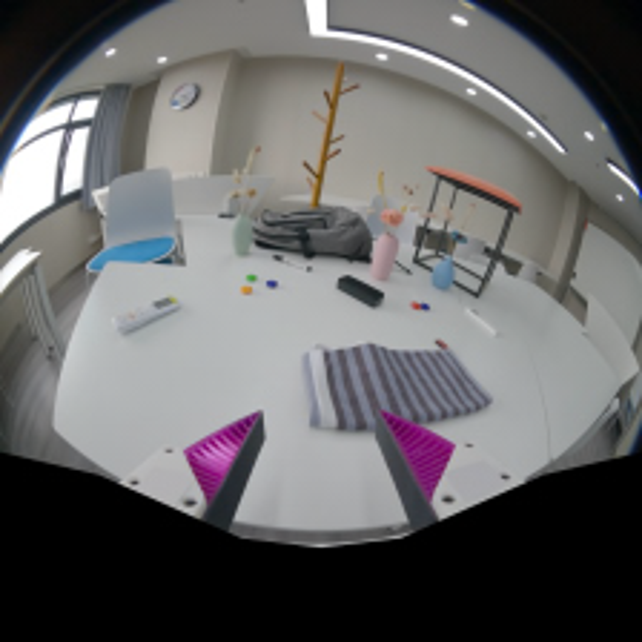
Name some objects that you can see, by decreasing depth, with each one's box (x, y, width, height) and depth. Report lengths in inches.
- blue and white chair: [453, 235, 31, 29], 89.4 in
- blue and white chair: [86, 169, 92, 106], 38.6 in
- gray backpack: [252, 206, 121, 55], 33.4 in
- blue vase: [433, 255, 20, 34], 32.9 in
- pink vase: [370, 232, 28, 49], 30.1 in
- green vase: [232, 215, 20, 40], 29.4 in
- white remote control: [112, 298, 69, 34], 15.6 in
- striped cloth: [304, 344, 189, 86], 15.4 in

